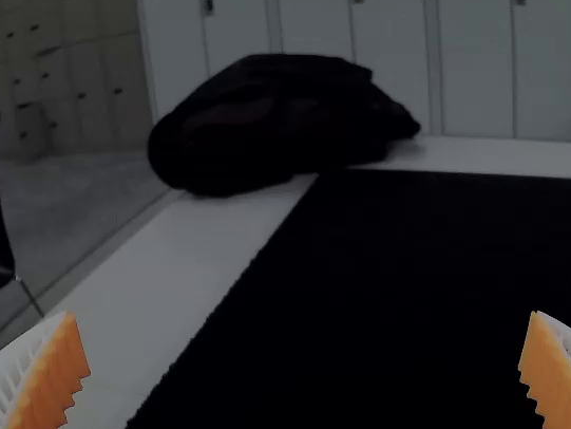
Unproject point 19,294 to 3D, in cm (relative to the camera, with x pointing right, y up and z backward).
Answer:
(-115.5, -33.3, -224.1)

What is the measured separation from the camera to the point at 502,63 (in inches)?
123.71

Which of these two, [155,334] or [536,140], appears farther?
[536,140]

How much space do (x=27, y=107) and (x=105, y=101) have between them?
0.791m

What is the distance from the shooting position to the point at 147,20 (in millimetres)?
3714

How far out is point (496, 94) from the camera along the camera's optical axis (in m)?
3.232

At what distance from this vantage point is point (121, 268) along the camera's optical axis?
68.8cm

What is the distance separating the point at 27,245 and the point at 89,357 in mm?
2505

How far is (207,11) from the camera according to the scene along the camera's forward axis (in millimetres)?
3572

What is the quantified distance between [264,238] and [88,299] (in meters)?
0.239

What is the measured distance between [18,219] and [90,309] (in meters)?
2.887

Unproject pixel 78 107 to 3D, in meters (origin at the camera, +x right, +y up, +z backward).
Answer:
(-1.624, 0.845, -4.210)

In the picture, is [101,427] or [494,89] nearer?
[101,427]

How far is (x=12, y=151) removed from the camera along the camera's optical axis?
15.070ft

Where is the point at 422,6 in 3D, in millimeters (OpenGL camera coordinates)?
(798, 1234, -3159)

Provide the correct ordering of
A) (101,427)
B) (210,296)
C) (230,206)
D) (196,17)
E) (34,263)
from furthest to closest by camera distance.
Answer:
(196,17), (34,263), (230,206), (210,296), (101,427)

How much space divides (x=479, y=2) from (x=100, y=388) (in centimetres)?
319.7

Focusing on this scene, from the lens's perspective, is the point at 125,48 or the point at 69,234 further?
the point at 125,48

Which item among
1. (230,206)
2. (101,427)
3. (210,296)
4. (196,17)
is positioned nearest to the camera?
(101,427)

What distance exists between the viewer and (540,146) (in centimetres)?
99.8

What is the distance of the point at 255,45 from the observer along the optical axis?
357.8 cm

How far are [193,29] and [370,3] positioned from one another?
1.190 metres

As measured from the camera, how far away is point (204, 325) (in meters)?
0.528
